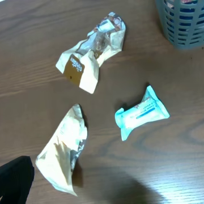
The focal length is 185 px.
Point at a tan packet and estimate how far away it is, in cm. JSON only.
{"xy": [64, 149], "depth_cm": 44.8}
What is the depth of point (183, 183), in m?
0.411
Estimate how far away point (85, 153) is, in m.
0.470
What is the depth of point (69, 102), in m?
0.505
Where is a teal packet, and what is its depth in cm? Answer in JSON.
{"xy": [141, 114], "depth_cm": 41.5}
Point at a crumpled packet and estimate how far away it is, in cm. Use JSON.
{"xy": [90, 56], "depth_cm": 46.8}
